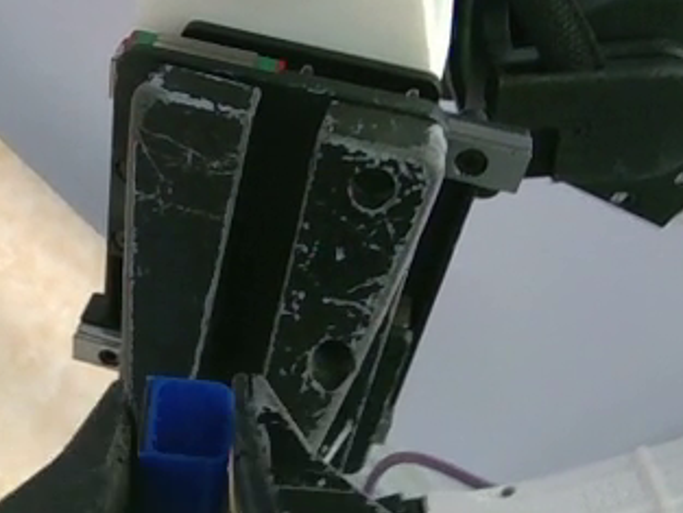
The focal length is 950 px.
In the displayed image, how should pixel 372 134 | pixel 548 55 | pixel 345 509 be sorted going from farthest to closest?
1. pixel 548 55
2. pixel 372 134
3. pixel 345 509

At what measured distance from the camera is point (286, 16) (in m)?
0.173

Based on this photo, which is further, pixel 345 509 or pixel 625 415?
pixel 625 415

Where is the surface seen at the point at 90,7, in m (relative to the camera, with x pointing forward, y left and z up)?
(0.652, 0.178, 0.176)

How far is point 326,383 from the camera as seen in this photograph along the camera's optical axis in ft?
0.571

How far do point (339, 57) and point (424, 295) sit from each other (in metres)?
0.059

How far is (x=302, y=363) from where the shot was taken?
17.3 centimetres

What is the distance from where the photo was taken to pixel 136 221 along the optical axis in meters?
0.169

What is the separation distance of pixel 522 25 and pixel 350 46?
83mm

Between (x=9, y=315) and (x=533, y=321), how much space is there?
394mm

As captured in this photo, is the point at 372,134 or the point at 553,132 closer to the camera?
the point at 372,134

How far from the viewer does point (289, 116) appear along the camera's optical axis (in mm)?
167

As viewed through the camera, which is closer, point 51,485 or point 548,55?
point 51,485

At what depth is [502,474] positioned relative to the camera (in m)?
0.807

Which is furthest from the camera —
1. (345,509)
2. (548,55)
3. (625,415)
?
(625,415)

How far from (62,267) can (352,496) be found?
54.3cm

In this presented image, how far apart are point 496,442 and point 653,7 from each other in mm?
592

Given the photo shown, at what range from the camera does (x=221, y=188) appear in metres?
0.165

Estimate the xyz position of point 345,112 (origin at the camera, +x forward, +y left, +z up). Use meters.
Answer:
(0.165, 0.000, 0.025)

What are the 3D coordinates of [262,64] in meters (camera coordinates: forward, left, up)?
(0.170, 0.015, 0.034)

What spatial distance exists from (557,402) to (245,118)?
65.1 centimetres

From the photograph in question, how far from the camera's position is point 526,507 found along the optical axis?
0.433m

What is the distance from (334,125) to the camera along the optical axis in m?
0.163
